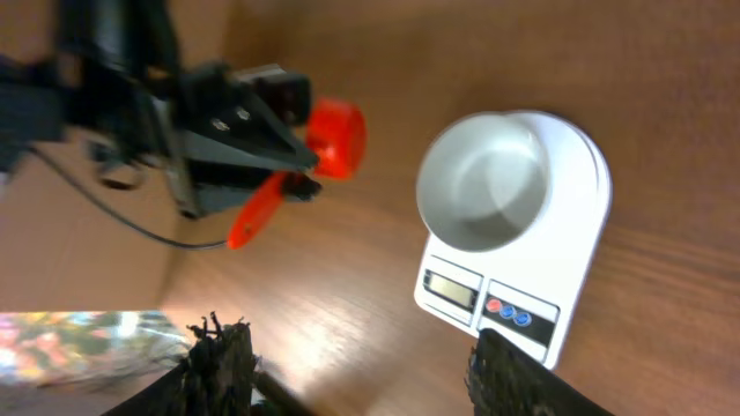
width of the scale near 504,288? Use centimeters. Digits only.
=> 15.5
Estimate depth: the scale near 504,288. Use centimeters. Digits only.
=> 35.4
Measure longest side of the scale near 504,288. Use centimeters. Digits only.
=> 22.3
